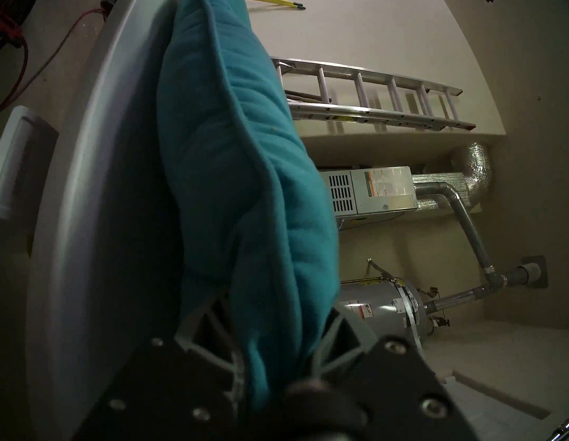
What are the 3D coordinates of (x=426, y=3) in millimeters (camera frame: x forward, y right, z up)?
(2293, 1542, 2336)

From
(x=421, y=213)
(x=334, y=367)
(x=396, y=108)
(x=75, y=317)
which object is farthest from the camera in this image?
(x=421, y=213)

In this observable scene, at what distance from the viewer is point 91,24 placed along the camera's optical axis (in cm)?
113.8

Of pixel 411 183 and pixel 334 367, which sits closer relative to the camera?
pixel 334 367

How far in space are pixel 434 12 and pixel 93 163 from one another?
11.479ft

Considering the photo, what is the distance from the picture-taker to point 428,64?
2.097 meters

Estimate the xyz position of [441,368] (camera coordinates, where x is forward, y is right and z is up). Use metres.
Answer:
(1.599, 1.095, -1.027)

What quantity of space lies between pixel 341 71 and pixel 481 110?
1.426 metres

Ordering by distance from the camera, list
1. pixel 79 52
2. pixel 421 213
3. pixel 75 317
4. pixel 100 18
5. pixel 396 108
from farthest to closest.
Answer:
pixel 421 213
pixel 396 108
pixel 100 18
pixel 79 52
pixel 75 317

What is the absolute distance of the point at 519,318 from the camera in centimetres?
201.9

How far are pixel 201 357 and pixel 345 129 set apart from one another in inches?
79.56

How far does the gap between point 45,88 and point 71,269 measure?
1.305 m

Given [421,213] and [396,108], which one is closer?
[396,108]

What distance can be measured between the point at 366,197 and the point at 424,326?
114.0cm

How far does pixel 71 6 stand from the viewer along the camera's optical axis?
36.40 inches

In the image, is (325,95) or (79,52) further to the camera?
(325,95)

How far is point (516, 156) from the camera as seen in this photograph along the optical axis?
6.566 feet

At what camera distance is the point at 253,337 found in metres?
0.081

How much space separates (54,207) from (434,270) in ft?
9.664

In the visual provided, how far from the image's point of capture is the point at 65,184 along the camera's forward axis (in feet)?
0.336

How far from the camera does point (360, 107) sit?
176.9 centimetres

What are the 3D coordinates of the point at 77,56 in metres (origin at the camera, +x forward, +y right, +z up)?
(1.040, -1.044, 0.837)

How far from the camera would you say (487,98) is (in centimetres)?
212.7
